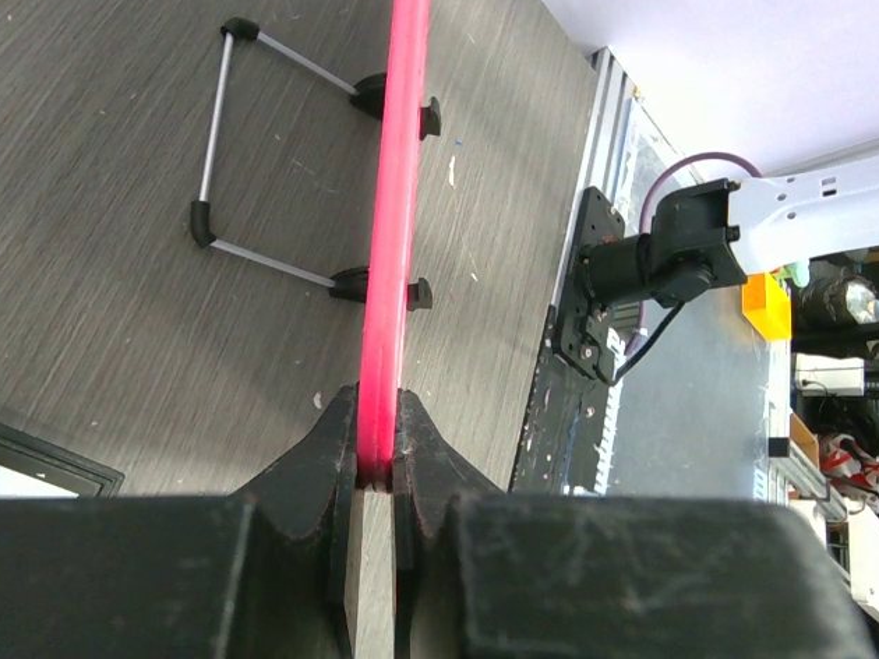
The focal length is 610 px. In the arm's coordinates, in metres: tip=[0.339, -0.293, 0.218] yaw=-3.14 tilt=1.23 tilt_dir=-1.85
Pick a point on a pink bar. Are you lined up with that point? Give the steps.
Pink bar: at (394, 222)
Going straight down, the gripper lands at: (131, 444)
Gap right in the image ≈ -0.030 m, ignoring height (the point only appears right of the landing spot because of the viewpoint)
Gap up in the image ≈ 0.023 m
Image right, in the arm's axes = (cos(yaw), sin(yaw)) = (cos(-3.14), sin(-3.14)) = (-1.000, -0.002)
Image up, in the arm's axes = (-sin(yaw), cos(yaw)) = (0.002, -1.000)
Move = gap right × image right + gap up × image up = -0.030 × (-1.000, -0.002) + 0.023 × (0.002, -1.000) = (0.030, -0.023) m
New position = tip + move = (0.339, -0.293) + (0.030, -0.023) = (0.369, -0.316) m
Length of the move = √(0.030² + (-0.023)²) = 0.038 m
Lined up (within 0.02 m)? 0.038 ≥ 0.02, so no
